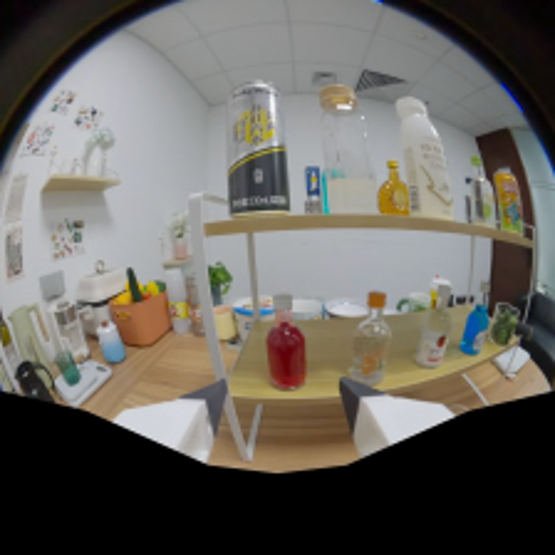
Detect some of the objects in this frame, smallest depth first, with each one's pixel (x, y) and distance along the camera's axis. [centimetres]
- white bottle: [427, 169], 14.8 cm
- black and silver can: [258, 184], 16.0 cm
- clear bottle with orange cap: [348, 172], 16.1 cm
- clear bottle with orange cap: [372, 338], 18.5 cm
- white bottle: [437, 323], 18.6 cm
- red liquid bottle: [286, 343], 19.1 cm
- small yellow bottle: [395, 194], 25.8 cm
- orange basket: [144, 323], 55.4 cm
- white bottle: [174, 278], 63.3 cm
- green potted plant: [221, 281], 138.6 cm

